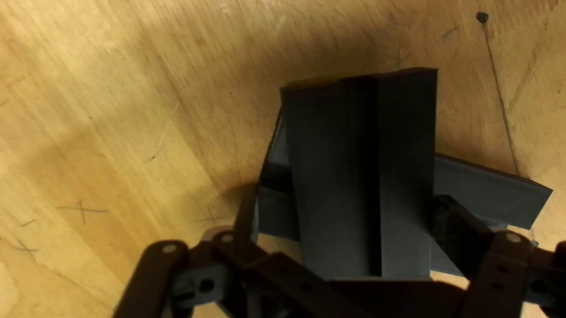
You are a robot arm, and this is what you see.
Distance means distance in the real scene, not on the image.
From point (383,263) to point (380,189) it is 39 millimeters.
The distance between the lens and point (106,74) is 144 millimeters.
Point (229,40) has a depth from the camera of 143 millimeters.
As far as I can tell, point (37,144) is 152 millimeters from the camera.
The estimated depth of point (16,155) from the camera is 153 millimeters.
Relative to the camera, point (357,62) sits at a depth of 152 millimeters.
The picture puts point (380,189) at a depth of 142 millimeters.
